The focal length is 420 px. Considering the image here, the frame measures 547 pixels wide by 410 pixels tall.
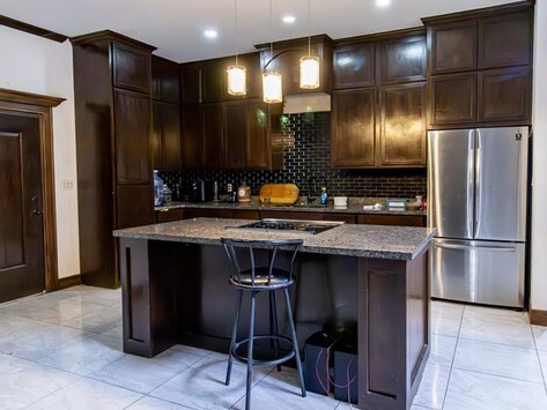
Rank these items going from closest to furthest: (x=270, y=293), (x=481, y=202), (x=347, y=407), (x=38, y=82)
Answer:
(x=347, y=407), (x=270, y=293), (x=481, y=202), (x=38, y=82)

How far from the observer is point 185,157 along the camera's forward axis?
5749 millimetres

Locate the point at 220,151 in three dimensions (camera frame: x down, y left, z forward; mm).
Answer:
(-700, 689, 5492)

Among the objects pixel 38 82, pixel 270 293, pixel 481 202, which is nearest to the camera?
pixel 270 293

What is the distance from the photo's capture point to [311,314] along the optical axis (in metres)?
2.58

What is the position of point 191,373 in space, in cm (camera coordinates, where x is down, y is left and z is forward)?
(106, 51, 266)

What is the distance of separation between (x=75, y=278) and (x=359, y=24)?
4.20m

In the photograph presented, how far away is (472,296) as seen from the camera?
3.88 m

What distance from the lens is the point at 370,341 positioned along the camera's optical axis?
7.11ft

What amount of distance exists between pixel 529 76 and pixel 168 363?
388cm

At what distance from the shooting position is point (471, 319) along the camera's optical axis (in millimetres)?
3525

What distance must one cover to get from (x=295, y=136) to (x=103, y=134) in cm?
222

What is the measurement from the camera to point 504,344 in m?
2.96

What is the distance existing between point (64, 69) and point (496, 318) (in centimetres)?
510

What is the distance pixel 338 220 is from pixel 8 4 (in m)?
3.65

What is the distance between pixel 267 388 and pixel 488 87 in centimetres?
331

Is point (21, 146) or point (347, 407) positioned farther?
point (21, 146)

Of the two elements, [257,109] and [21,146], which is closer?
[21,146]

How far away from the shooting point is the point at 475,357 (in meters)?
2.76

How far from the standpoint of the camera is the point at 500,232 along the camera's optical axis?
3720 millimetres

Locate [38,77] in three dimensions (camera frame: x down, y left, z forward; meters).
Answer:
(-1.35, 2.47, 4.53)

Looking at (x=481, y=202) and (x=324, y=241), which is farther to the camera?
(x=481, y=202)

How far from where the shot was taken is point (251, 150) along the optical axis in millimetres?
5264
